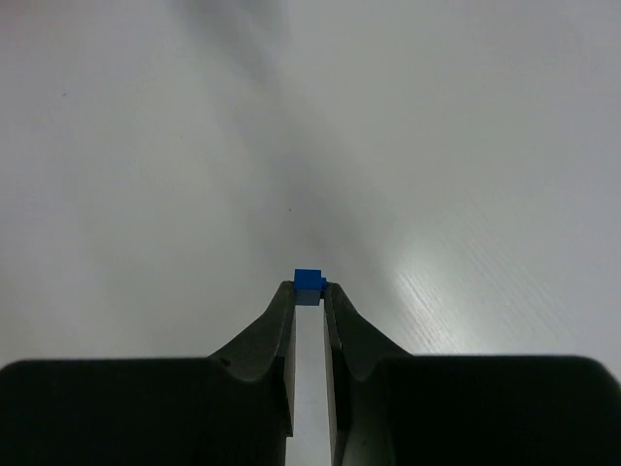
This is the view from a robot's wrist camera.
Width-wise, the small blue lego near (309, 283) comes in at 1 cm.
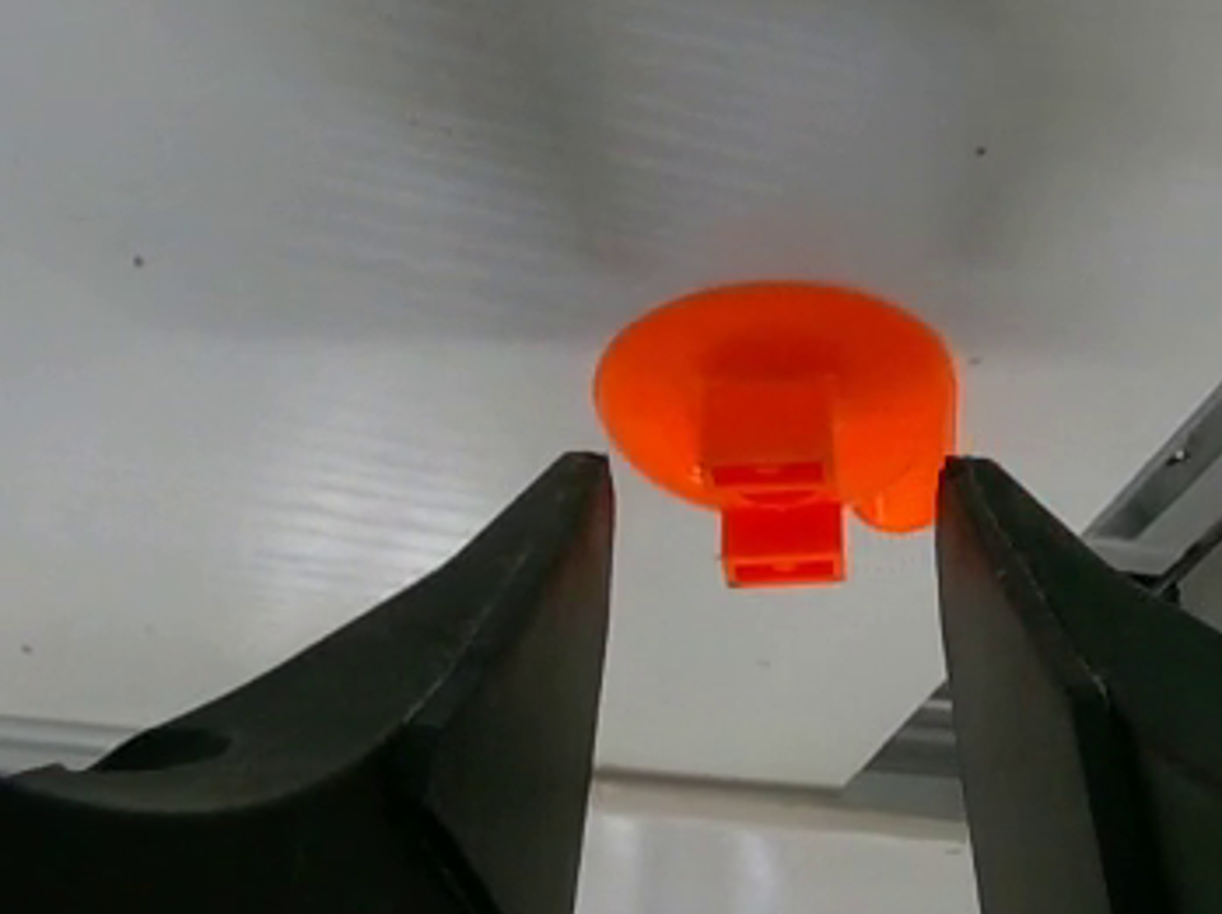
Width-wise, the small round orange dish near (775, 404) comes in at 4 cm.
